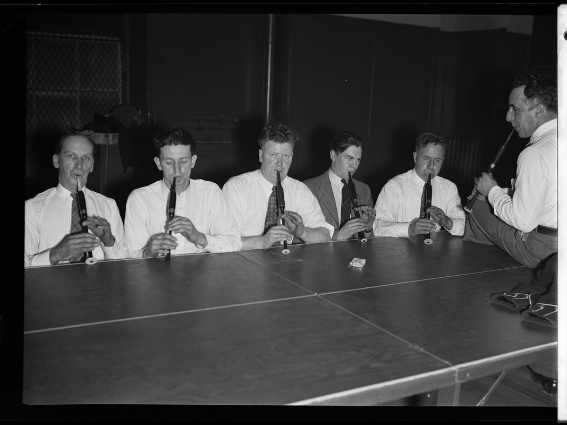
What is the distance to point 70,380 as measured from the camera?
1461 mm

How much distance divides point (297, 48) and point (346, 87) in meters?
0.79

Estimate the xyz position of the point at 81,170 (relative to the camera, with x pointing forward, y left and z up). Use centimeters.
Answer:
(286, 105, 22)

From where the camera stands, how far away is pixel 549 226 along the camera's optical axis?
2539 millimetres

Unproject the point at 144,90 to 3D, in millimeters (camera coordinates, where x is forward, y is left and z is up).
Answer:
(5476, 1378, 1212)

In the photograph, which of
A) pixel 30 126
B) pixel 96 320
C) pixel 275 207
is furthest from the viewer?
pixel 30 126

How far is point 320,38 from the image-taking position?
6.16 meters

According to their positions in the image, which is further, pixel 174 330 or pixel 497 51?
pixel 497 51

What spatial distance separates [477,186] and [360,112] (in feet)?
13.1

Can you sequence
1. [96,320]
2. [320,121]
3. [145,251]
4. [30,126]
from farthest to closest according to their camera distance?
[320,121] → [30,126] → [145,251] → [96,320]

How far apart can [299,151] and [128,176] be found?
2129 mm

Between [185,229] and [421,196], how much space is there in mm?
1903

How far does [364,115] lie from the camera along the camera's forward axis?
6667mm

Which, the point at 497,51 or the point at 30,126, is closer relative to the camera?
the point at 30,126

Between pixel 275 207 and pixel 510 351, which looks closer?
pixel 510 351

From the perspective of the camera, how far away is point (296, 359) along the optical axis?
1580 mm

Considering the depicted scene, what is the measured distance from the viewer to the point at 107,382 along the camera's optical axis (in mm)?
1452

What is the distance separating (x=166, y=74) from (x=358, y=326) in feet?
14.5

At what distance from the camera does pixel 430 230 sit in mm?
3215

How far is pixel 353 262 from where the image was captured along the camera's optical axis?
2508 mm

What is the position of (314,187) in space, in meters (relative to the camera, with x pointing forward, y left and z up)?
(3.74, -0.21, 0.17)

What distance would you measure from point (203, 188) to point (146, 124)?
242cm

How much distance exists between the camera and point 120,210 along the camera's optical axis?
195 inches
